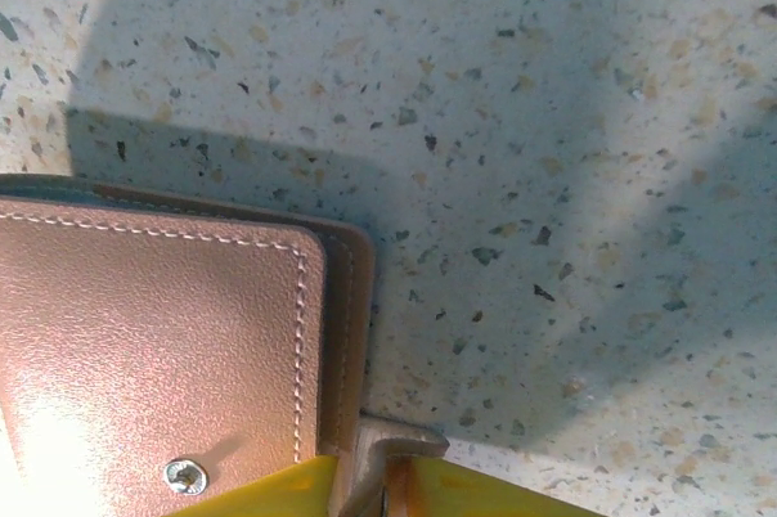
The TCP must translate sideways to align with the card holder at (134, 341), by 4.3 centimeters to the left.
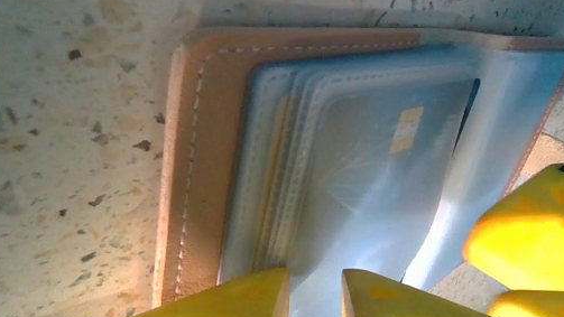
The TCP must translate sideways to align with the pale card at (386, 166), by 1.7 centimeters to the right.
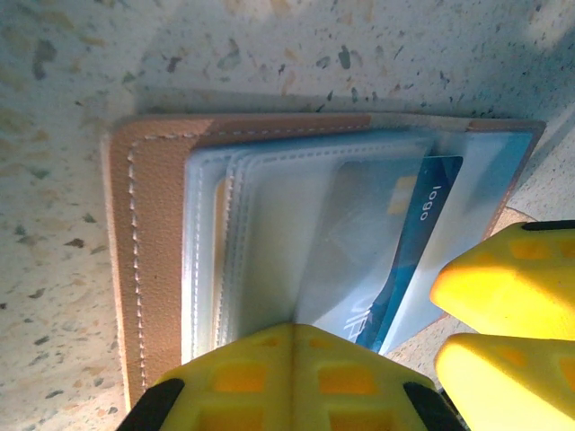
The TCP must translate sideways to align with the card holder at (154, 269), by 2.8 centimeters to the left.
